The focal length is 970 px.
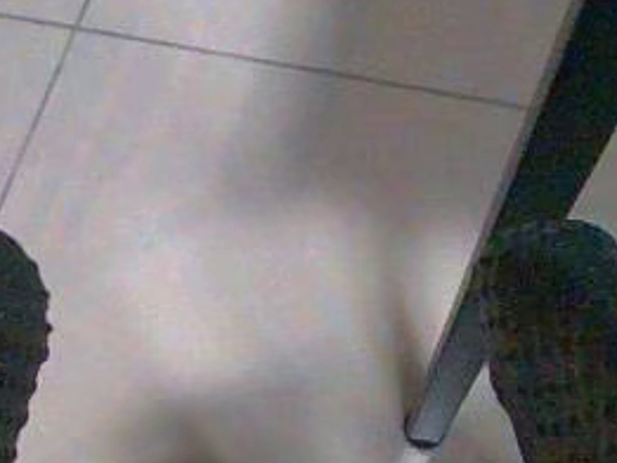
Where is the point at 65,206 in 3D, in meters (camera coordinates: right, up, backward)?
(-0.194, 0.020, -0.747)

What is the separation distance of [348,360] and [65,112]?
12.24 inches

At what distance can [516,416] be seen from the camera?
0.100 meters

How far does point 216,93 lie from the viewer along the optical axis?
0.790 meters

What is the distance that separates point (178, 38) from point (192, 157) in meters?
0.116

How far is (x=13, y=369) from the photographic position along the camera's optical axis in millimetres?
87

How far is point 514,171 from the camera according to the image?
1.043 feet

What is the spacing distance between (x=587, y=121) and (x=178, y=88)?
54.9 centimetres

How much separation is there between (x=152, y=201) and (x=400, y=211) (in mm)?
192

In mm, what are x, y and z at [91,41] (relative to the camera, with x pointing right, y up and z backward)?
(-187, 164, -809)

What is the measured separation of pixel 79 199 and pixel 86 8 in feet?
0.609

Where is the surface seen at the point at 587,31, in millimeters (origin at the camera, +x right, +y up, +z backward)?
(68, 50, -246)

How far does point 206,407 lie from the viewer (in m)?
0.683

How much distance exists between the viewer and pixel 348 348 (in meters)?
0.699

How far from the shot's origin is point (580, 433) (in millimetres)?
84

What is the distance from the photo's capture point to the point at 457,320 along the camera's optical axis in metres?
0.464

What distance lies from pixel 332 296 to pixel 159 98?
0.734 ft

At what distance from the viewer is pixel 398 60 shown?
0.802 meters
